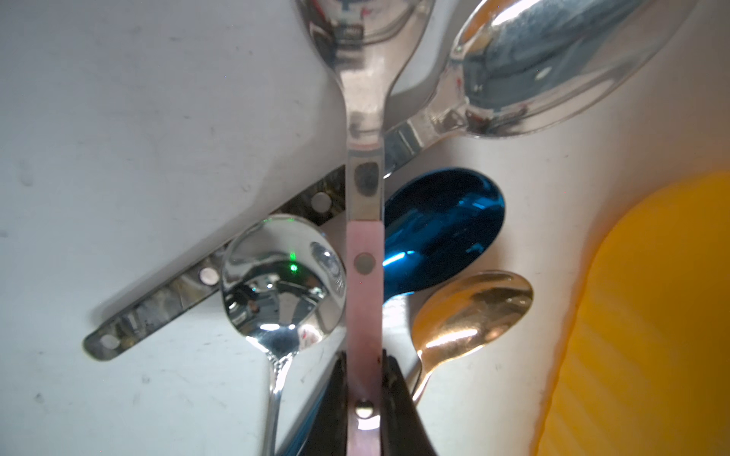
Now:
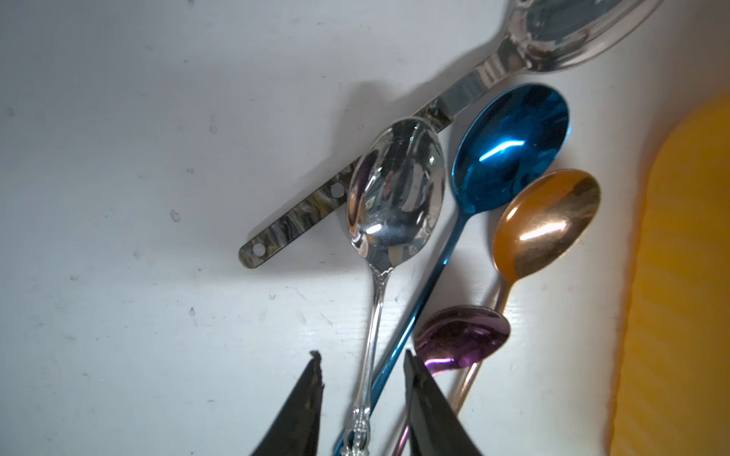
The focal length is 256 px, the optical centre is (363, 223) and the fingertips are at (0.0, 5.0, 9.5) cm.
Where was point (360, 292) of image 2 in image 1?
[257, 374]
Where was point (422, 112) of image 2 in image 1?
[320, 186]
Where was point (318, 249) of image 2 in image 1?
[199, 331]
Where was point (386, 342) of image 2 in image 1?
[291, 424]
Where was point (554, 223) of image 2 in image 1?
[468, 330]
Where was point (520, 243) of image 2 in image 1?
[438, 340]
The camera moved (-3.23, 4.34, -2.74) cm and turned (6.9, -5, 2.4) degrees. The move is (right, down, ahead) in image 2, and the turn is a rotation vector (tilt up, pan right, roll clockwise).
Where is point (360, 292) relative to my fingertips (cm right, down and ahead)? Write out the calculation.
Same point in image 1: (257, 374)
Lens distortion: small
With the camera's turn undone = (257, 374) rotated by (-6.9, 5, -2.4) degrees = (282, 417)
Parallax in y = 417 - 292 = 125 px
Pixels from centre = 417 - 223 = 194 px
Depth = (focal length * move down - pixels from centre * move ahead) / parallax = (256 * 4.34 - 194 * (-2.74)) / 125 = (1111.04 - (-531.56)) / 125 = 1642.6 / 125 = 13.1 cm
Right of the camera: about -0.2 cm
Down from the camera: about 3.3 cm
From the fingertips = (right, down, depth) - fingertips = (-0.2, 3.3, 13.1) - (0.0, 5.0, 9.5) = (-0.2, -1.7, 3.6) cm
Between the fingers? no
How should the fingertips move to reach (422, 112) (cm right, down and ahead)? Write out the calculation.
Same point in image 1: (320, 186)
Lens distortion: small
With the camera's turn undone = (320, 186) rotated by (-6.9, 5, -2.4) degrees = (342, 219)
Parallax in y = 219 - 112 = 107 px
Pixels from centre = 219 - 223 = -4 px
Depth = (focal length * move down - pixels from centre * move ahead) / parallax = (256 * 4.34 - (-4) * (-2.74)) / 107 = (1111.04 - 10.96) / 107 = 1100.08 / 107 = 10.3 cm
Right of the camera: about 2.4 cm
Down from the camera: about -4.2 cm
From the fingertips = (right, down, depth) - fingertips = (2.4, -4.2, 10.3) - (0.0, 5.0, 9.5) = (2.4, -9.2, 0.8) cm
Between the fingers? no
